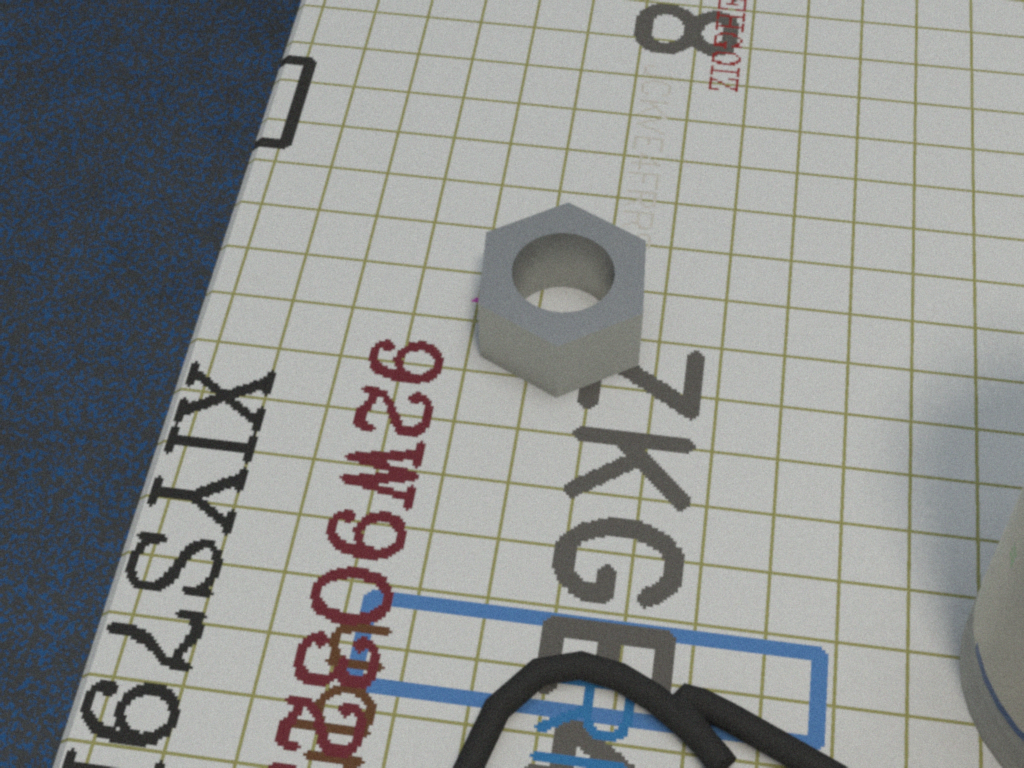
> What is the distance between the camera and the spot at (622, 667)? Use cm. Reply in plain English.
The camera is separated from the spot at (622, 667) by 36.3cm.
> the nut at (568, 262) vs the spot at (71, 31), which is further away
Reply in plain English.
Between the nut at (568, 262) and the spot at (71, 31), the object deeper in the scene is the spot at (71, 31).
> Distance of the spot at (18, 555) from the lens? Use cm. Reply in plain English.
The spot at (18, 555) has a depth from the camera of 137.6cm.
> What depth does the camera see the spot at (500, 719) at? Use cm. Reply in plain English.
From the lens, the spot at (500, 719) is about 35.7cm away.
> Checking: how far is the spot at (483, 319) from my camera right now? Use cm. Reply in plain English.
The distance from the camera to the spot at (483, 319) is 40.6cm.
